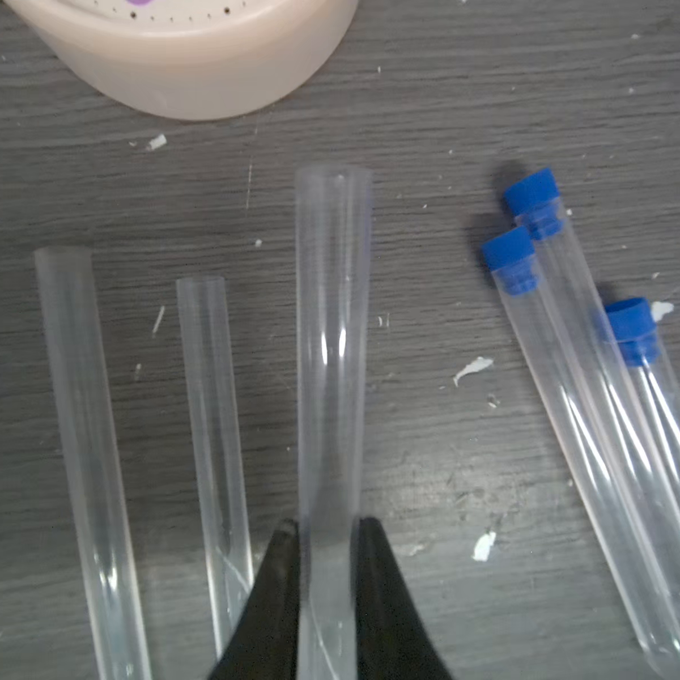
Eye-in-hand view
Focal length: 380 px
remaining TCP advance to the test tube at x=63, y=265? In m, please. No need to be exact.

0.06 m from the fingertips.

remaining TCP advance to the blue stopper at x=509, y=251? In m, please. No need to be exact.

0.06 m from the fingertips.

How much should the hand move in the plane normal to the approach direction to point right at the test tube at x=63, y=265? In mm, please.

Move 86 mm to the left and 48 mm up.

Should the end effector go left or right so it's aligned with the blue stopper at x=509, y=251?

Confirmed: right.

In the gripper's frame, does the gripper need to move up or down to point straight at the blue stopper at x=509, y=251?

It's up in the gripper's frame.

